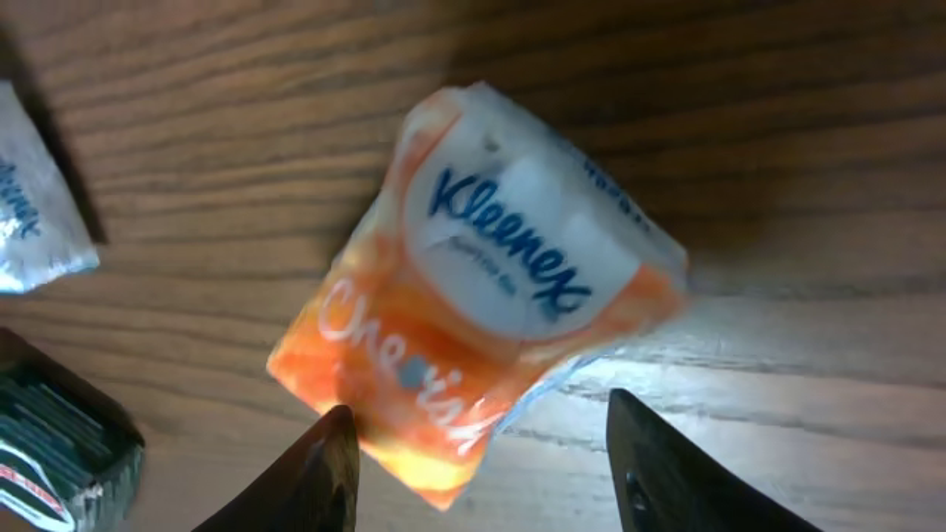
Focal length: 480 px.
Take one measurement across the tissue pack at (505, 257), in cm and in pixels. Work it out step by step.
True span ≈ 6.7 cm
Edges: (361, 436), (586, 158)
Span in the image = √((586 - 361)² + (436 - 158)²) = 358 px
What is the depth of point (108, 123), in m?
0.125
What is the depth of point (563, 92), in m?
0.088
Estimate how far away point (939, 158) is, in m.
0.076
